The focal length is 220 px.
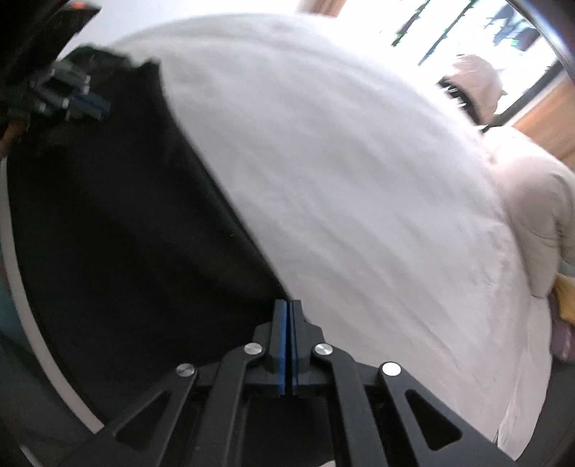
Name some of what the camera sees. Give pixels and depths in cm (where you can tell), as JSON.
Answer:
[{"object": "pants", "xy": [125, 234], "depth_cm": 14.3}, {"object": "bright window", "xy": [467, 28]}]

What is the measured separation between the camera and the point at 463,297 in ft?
0.83

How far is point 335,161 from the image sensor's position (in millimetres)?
241

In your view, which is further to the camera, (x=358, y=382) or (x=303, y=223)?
(x=303, y=223)

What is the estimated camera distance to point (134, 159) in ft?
0.51

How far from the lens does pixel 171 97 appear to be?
0.21 m

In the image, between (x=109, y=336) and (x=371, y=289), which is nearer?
(x=109, y=336)

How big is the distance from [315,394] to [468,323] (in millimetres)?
333

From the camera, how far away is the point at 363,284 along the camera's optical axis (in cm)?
20.6

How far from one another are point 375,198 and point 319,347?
0.683ft

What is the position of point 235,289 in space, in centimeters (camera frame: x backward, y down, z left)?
(-16.6, 3.2, 3.9)

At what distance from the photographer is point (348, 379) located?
0.06 m

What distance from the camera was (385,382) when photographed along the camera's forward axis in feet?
0.20

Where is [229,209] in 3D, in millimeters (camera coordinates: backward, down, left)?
(-187, -33, 50)

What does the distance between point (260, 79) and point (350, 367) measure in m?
0.35

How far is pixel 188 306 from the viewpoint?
152 mm

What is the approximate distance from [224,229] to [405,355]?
0.750 feet

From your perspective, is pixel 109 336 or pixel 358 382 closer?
pixel 358 382
